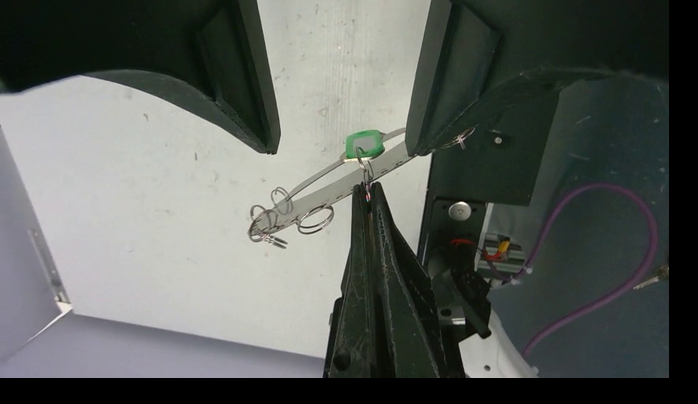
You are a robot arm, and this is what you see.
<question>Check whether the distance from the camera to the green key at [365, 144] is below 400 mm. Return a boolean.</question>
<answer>true</answer>
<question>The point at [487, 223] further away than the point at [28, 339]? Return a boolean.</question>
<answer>false</answer>
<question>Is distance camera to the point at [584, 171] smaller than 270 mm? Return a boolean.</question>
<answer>false</answer>
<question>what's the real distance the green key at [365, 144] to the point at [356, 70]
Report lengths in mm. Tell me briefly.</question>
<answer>Straight line: 273 mm.</answer>
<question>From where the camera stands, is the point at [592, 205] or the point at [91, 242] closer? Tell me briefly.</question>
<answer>I'd say the point at [592, 205].</answer>
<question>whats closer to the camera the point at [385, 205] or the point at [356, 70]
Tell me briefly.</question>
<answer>The point at [385, 205] is closest.</answer>
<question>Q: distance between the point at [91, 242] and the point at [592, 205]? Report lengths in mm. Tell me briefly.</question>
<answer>About 827 mm, straight-line.</answer>
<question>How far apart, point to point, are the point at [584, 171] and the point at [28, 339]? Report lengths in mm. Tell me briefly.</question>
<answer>About 1034 mm.</answer>
